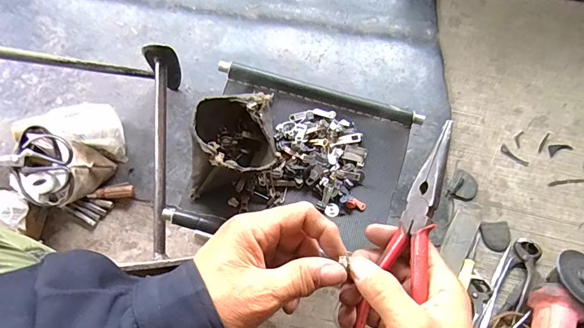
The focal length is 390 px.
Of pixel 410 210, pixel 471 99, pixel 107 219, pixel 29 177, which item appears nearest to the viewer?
pixel 410 210

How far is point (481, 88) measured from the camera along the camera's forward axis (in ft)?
2.593

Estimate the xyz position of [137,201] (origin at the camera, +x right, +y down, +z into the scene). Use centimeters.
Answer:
(-27.9, 6.8, 69.6)

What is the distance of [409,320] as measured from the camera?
0.233 metres

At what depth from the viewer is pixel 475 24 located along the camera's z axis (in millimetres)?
827

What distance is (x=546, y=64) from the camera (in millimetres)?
801

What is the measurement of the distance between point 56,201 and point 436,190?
0.592m

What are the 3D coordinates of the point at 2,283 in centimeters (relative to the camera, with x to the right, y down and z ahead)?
(-19.7, 8.1, 26.2)

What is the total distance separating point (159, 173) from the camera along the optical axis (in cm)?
63.4

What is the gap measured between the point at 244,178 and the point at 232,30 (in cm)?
43.0

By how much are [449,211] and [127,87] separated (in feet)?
2.164

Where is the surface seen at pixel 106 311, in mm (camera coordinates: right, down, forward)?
(-114, 91, 237)

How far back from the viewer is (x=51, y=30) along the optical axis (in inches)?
30.79

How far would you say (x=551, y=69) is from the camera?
0.798 meters

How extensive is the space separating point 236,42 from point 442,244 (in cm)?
56.2

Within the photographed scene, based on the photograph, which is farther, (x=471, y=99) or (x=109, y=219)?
(x=471, y=99)

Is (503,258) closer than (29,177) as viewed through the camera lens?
No

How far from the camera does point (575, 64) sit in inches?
31.51

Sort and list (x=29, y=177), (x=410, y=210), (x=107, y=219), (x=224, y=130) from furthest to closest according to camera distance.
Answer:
(x=107, y=219) → (x=29, y=177) → (x=224, y=130) → (x=410, y=210)

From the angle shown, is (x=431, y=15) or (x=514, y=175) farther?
(x=431, y=15)

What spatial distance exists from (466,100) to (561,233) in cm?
30.1

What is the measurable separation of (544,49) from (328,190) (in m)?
0.633

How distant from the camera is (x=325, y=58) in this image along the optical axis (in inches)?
31.21
